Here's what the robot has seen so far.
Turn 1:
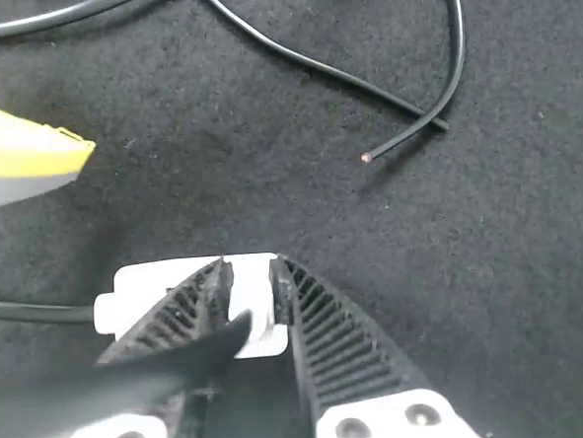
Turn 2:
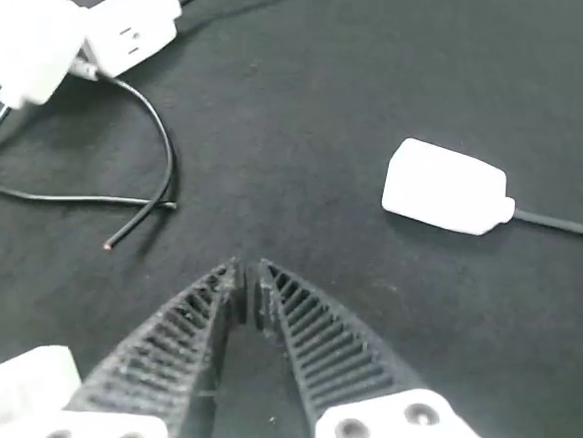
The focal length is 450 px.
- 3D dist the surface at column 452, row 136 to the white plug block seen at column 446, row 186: 4.8 cm
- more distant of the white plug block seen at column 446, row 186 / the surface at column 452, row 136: The surface at column 452, row 136
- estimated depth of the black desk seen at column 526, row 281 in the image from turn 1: 15.0 cm
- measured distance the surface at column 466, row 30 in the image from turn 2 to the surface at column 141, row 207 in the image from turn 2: 20.6 cm
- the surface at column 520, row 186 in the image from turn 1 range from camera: 15.4 cm
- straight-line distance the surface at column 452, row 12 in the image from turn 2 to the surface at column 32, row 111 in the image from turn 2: 24.2 cm
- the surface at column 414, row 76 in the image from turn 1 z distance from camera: 15.7 cm
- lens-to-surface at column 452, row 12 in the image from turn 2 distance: 26.7 cm
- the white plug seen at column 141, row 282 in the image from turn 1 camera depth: 12.8 cm
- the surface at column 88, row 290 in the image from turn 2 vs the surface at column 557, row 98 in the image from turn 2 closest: The surface at column 88, row 290 in the image from turn 2
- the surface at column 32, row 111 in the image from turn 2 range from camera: 23.3 cm
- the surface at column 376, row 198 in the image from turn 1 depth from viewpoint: 15.2 cm
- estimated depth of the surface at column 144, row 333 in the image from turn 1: 9.7 cm
